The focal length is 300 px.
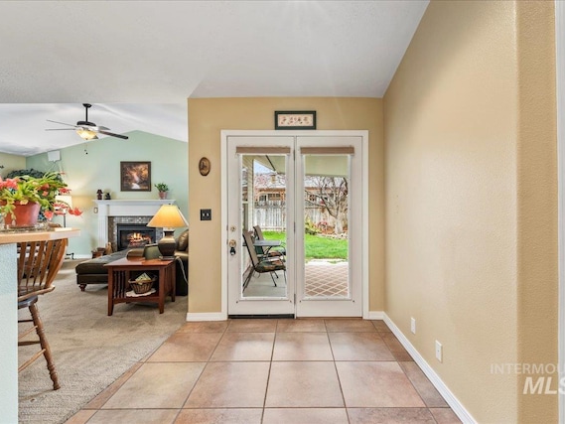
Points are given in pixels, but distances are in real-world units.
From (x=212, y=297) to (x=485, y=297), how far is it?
264 centimetres

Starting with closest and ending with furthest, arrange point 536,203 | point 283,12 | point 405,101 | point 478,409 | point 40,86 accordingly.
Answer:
point 536,203, point 478,409, point 283,12, point 405,101, point 40,86

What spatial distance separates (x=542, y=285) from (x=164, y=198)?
745cm

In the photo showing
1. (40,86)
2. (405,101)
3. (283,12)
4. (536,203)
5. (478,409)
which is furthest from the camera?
(40,86)

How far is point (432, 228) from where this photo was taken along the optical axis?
6.57ft

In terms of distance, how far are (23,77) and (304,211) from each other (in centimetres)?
307

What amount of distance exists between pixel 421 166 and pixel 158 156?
6.92 metres

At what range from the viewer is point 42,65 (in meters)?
2.76

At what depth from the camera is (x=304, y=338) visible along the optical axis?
9.14ft

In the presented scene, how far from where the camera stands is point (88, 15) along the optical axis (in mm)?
2135

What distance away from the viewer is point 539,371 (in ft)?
4.02

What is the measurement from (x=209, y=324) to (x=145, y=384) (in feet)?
3.65

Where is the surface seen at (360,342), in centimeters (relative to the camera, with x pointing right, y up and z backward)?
(72, -119, -267)

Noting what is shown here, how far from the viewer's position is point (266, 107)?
3.30 meters

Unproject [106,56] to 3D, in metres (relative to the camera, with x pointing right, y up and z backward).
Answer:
(-1.50, 1.34, -2.60)

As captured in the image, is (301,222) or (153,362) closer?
(153,362)

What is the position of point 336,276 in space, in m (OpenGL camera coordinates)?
(0.61, -0.73, -3.32)

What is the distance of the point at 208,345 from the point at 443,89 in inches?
108

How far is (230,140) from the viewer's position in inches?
130

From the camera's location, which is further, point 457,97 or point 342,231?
point 342,231

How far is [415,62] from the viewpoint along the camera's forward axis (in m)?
2.26

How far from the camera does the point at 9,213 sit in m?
1.59

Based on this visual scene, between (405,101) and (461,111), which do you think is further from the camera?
(405,101)
